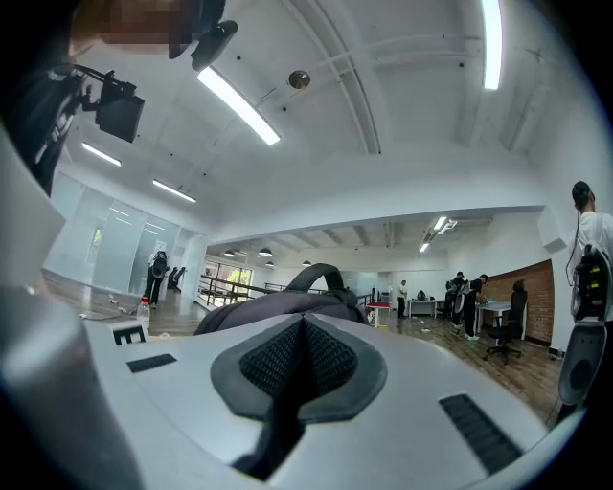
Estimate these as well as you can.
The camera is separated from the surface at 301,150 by 2.55 m.
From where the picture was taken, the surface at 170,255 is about 3.57 m away.
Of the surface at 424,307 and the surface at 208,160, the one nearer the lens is the surface at 208,160.
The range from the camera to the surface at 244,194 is 3.82 m.
